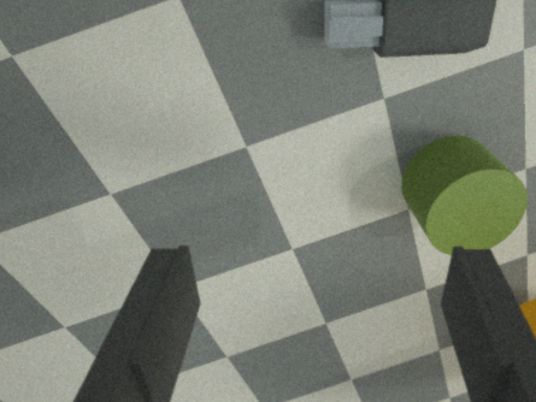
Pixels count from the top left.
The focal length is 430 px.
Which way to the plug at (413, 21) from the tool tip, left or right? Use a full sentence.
Relative to the end effector, the plug at (413, 21) falls on the right.

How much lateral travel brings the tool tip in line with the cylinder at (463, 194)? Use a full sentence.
Relative to the jaws, the side-to-side position of the cylinder at (463, 194) is 46 millimetres to the right.

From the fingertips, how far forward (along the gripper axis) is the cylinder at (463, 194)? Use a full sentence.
The forward offset of the cylinder at (463, 194) from the gripper's fingertips along the tool axis is 37 millimetres.

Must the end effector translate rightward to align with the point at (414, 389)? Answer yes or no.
Yes

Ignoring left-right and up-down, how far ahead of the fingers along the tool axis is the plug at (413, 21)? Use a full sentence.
The axial distance from the jaws to the plug at (413, 21) is 46 millimetres.

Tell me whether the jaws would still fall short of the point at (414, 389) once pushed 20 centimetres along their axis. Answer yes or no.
No

